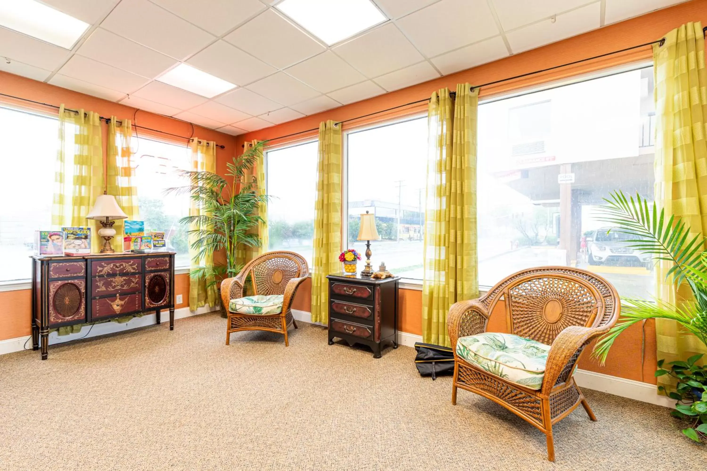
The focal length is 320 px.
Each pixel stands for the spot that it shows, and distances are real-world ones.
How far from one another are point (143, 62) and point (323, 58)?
1.66 metres

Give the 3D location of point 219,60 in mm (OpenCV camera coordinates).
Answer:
(-1229, -1604, 2934)

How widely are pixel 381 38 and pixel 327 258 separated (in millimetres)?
2407

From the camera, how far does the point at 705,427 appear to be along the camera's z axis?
1767 millimetres

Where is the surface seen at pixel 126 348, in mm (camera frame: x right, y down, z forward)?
(-2369, 1175, 3344)

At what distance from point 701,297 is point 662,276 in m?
0.44

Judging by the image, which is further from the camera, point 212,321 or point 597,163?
point 212,321

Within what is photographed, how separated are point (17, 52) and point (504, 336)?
4613 mm

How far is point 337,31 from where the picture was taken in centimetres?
256

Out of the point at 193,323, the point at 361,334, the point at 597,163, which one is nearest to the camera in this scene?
the point at 597,163

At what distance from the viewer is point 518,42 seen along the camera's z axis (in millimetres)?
2680

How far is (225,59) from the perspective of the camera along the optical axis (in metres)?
2.92

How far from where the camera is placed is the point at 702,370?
6.41 feet

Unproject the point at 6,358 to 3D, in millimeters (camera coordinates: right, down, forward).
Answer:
(-3272, 1162, 3027)

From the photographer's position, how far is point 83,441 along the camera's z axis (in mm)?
1824

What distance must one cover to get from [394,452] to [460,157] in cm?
244

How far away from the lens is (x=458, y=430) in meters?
1.96

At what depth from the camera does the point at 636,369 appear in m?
2.34

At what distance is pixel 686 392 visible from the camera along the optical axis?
201 centimetres

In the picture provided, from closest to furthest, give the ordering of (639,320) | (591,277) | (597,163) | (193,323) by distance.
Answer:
(639,320)
(591,277)
(597,163)
(193,323)

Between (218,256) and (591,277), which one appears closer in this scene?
(591,277)

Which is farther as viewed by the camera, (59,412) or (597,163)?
(597,163)

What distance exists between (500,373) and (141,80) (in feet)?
13.6
